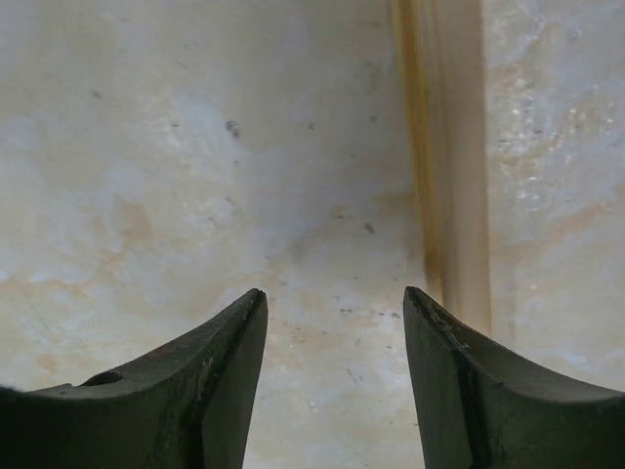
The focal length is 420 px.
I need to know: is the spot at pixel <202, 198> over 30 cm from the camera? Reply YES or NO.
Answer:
NO.
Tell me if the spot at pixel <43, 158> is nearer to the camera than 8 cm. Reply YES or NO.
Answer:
NO.
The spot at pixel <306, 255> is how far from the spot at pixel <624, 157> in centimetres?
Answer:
10.9
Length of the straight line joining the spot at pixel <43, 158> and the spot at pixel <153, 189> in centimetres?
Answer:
4.0
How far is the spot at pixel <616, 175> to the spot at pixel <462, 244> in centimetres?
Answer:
5.2
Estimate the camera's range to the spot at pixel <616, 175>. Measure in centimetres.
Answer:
12.3
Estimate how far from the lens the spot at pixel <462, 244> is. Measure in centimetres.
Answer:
14.6
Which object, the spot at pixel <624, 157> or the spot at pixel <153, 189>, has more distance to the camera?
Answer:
spot at pixel <153, 189>
